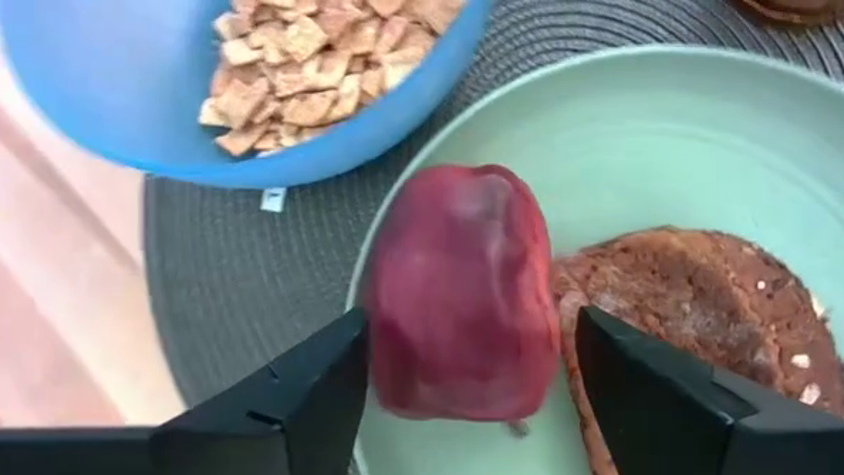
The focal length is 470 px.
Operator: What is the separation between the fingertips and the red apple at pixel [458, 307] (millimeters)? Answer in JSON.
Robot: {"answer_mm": 12}
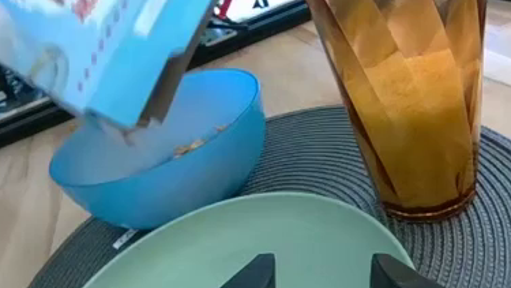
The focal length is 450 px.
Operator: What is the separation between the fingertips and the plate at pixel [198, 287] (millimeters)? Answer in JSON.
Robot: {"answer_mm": 171}
